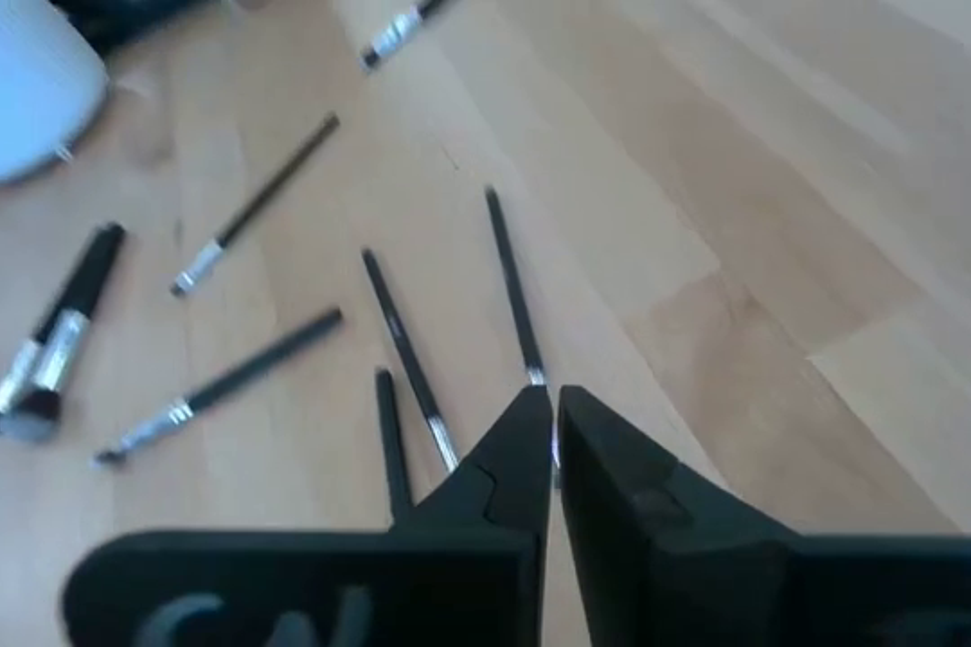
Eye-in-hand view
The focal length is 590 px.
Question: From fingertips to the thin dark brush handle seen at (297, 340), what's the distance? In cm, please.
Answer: 19.6 cm

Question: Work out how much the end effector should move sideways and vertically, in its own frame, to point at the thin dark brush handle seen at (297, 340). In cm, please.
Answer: 10.8 cm to the left / 4.7 cm down

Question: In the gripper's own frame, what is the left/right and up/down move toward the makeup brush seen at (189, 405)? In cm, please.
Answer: 15.8 cm to the left / 7.5 cm down

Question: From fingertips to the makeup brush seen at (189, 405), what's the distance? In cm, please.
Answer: 22.7 cm

